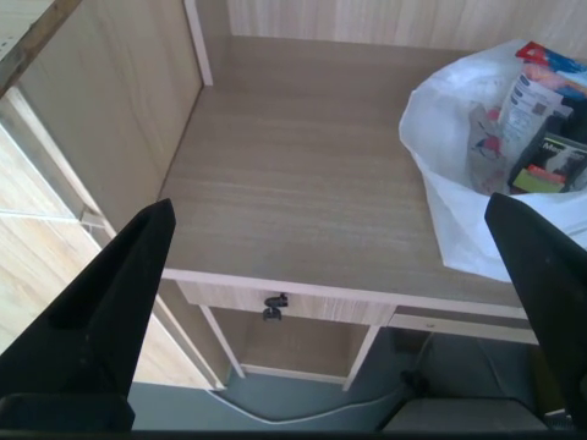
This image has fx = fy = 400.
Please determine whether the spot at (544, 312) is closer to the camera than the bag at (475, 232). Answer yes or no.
yes
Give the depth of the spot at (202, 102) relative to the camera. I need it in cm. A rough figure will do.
~60 cm
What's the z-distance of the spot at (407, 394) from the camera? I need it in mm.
~995 mm
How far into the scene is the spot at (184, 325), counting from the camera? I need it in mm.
~638 mm
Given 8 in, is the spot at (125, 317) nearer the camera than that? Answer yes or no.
yes
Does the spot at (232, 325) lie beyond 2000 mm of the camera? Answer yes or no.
no
